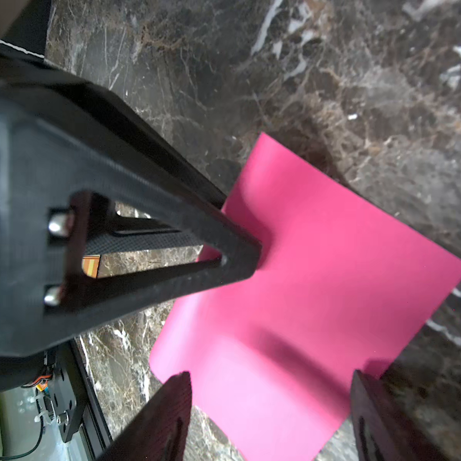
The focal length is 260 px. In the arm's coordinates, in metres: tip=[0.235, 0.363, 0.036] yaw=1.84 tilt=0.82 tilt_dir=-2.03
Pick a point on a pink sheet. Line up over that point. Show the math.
Pink sheet: pixel (272, 338)
Where the gripper would land: (288, 372)
Gap right in the picture ≈ -0.006 m
Gap up in the picture ≈ 0.011 m
Picture right, in the arm's axes = (cos(yaw), sin(yaw)) = (cos(1.84), sin(1.84)) = (-0.266, 0.964)
Picture up, in the arm's axes = (-sin(yaw), cos(yaw)) = (-0.964, -0.266)
Move = gap right × picture right + gap up × picture up = -0.006 × (-0.266, 0.964) + 0.011 × (-0.964, -0.266) = (-0.009, -0.009) m
New position = tip + move = (0.235, 0.363) + (-0.009, -0.009) = (0.226, 0.354) m
Length of the move = √((-0.009)² + (-0.009)²) = 0.013 m
Lined up to begin with (within 0.02 m)? 0.013 < 0.02, so yes
